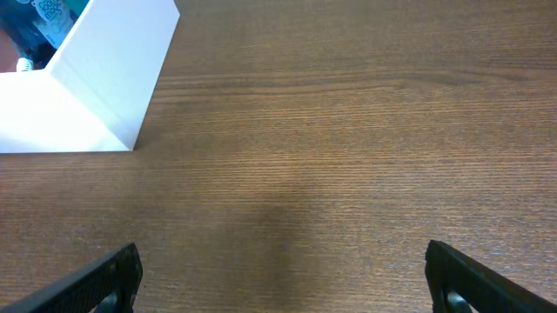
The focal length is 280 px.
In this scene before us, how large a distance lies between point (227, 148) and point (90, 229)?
0.122 meters

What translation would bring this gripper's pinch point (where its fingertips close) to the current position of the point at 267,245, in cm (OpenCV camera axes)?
(-0.5, 2.7, 9.8)

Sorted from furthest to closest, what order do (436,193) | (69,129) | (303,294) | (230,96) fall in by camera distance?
(230,96)
(69,129)
(436,193)
(303,294)

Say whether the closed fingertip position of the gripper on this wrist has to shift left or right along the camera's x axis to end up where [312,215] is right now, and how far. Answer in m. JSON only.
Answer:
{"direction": "right", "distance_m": 0.026}

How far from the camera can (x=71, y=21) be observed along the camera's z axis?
0.304 metres

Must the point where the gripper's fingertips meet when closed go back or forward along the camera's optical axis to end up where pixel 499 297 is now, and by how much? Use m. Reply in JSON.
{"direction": "back", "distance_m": 0.032}

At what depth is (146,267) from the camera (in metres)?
0.195

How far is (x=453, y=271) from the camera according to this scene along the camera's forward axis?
79mm

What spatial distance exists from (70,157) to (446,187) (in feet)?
1.020

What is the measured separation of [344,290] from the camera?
17.3 cm

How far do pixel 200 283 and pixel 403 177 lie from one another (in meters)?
0.159

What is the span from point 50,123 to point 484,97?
34.2cm

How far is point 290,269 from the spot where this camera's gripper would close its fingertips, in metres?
0.097

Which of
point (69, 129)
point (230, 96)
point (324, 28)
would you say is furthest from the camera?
point (324, 28)

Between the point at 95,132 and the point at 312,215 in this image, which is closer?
the point at 312,215

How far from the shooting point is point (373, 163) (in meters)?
0.213

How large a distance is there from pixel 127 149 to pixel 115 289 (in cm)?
18.6

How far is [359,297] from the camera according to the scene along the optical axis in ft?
0.559

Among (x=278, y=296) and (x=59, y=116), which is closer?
(x=278, y=296)

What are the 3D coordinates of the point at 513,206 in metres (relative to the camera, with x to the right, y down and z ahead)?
(0.158, 0.034, 0.185)

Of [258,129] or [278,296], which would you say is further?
[258,129]

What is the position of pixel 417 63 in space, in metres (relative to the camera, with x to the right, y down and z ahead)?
(0.130, -0.085, 0.258)

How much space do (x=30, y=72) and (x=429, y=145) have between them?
27.1cm

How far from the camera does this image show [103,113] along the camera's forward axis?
0.210m

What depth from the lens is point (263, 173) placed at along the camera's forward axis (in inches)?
8.69

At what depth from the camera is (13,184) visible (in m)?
0.244

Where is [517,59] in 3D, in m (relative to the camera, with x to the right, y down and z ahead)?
(0.212, -0.084, 0.246)
